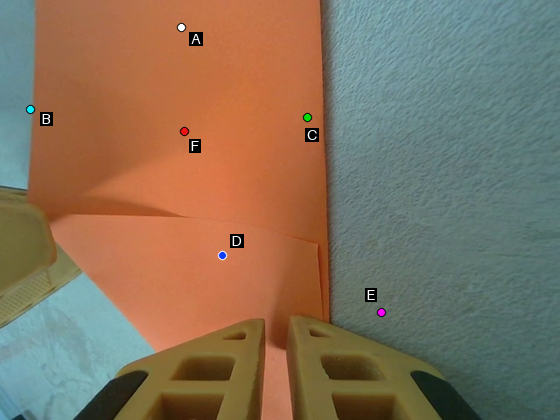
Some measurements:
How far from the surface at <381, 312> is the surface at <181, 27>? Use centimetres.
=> 8.3 centimeters
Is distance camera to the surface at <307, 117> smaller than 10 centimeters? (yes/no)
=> Yes
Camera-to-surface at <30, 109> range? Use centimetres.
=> 16.1 centimeters
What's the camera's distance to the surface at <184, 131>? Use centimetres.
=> 9.4 centimeters
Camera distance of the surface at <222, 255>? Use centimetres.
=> 9.7 centimeters
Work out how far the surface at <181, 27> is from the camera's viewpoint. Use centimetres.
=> 8.6 centimeters
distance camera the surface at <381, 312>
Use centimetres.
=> 7.6 centimeters
